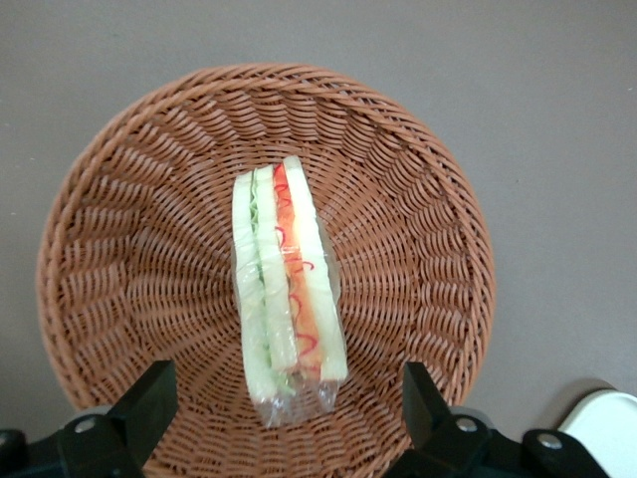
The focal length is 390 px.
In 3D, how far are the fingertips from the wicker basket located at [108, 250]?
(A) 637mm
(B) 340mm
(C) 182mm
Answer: (C)
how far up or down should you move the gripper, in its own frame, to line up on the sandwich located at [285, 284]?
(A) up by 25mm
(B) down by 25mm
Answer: (A)
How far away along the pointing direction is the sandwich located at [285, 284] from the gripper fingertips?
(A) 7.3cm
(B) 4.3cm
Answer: (B)
